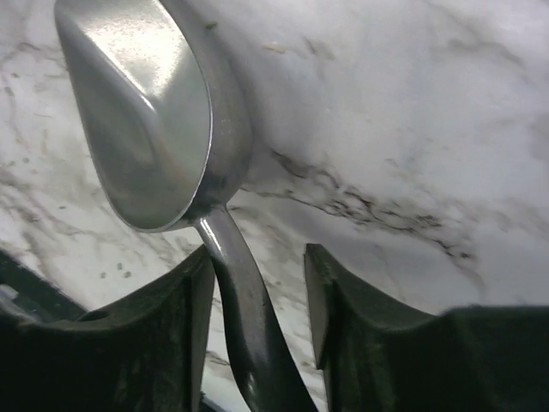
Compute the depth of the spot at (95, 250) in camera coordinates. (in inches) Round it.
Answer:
Approx. 10 in
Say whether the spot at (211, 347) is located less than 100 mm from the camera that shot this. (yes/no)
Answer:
No
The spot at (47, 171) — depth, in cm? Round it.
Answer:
Approx. 24 cm
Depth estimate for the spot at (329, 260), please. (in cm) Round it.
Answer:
Approx. 12 cm
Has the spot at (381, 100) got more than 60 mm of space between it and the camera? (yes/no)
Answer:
Yes
